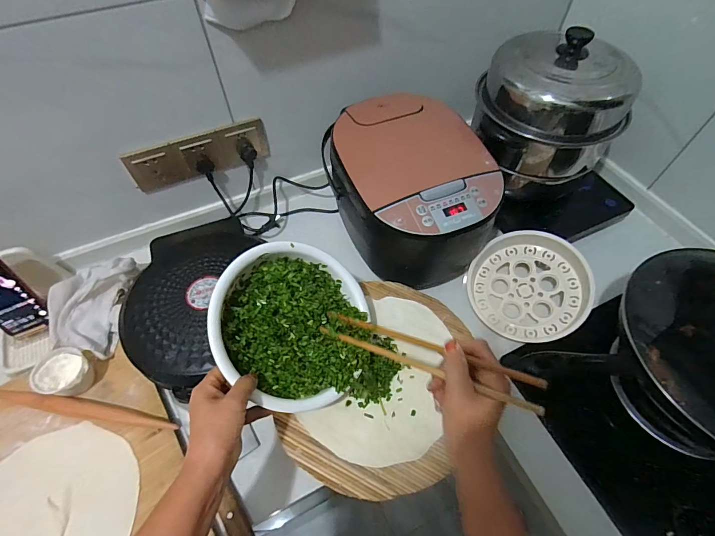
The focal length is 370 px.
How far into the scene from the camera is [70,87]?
0.734m

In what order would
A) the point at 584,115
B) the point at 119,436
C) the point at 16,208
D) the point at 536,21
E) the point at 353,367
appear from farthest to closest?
the point at 536,21, the point at 16,208, the point at 584,115, the point at 119,436, the point at 353,367

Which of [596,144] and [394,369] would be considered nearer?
[394,369]

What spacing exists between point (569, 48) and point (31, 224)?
3.608 feet

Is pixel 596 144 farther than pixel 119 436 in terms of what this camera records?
Yes

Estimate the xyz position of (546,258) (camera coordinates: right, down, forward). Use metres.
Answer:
(0.371, -0.018, 0.730)

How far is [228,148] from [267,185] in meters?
0.129

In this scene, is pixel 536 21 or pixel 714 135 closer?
pixel 714 135

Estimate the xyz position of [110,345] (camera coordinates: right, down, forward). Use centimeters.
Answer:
(-43.7, 13.7, 65.8)

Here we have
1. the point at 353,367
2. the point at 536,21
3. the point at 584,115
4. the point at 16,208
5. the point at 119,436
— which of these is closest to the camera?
the point at 353,367

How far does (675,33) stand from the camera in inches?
29.22

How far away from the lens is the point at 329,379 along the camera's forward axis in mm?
495

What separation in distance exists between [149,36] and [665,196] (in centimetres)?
118.3

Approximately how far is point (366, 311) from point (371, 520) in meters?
0.996

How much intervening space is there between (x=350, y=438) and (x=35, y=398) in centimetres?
52.2

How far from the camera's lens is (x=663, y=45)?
2.513ft

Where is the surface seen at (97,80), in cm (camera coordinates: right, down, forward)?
(-53.1, -38.3, 76.0)

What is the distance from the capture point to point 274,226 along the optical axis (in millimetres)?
850

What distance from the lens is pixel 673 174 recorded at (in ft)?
2.651

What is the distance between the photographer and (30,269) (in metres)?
0.707

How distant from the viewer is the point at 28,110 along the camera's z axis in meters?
0.706

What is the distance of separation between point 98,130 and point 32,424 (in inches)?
23.16

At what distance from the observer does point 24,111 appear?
70.1cm
